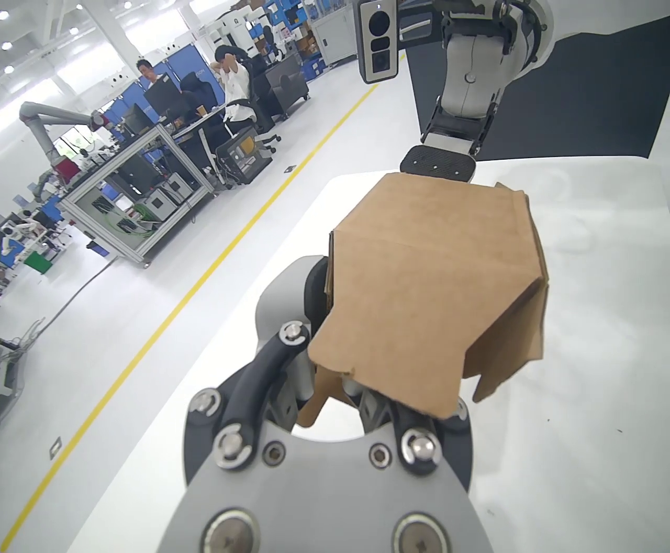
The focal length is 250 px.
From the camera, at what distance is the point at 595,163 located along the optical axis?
0.342 meters

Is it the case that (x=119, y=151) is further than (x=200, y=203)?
No

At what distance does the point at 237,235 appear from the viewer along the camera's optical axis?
210.3 cm

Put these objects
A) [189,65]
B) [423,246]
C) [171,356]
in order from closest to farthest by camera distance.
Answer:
[423,246], [171,356], [189,65]

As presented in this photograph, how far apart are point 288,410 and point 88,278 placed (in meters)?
4.398

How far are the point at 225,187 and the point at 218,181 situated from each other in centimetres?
15.2

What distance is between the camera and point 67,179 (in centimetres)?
214.3

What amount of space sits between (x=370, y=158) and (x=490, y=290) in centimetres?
216.3

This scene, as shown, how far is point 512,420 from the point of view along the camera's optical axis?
8.75 inches

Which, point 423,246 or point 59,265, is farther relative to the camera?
point 59,265

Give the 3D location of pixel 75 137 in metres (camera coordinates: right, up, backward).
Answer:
(-5.291, 2.987, -4.811)

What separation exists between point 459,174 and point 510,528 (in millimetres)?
289

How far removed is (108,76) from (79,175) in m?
4.856

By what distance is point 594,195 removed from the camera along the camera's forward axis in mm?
314

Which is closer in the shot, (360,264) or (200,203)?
(360,264)

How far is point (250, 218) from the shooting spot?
2197mm

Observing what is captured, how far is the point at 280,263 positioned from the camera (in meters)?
0.526

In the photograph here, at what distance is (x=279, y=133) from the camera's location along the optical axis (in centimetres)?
346.5

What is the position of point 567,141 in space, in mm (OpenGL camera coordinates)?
(789, 450, -751)

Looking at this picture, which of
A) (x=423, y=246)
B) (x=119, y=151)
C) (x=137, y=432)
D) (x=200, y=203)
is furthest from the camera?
(x=200, y=203)

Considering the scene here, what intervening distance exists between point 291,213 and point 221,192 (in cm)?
149.3

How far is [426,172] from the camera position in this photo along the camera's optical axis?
0.214 metres

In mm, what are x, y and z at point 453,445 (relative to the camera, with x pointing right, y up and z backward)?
(34, -44, -65)
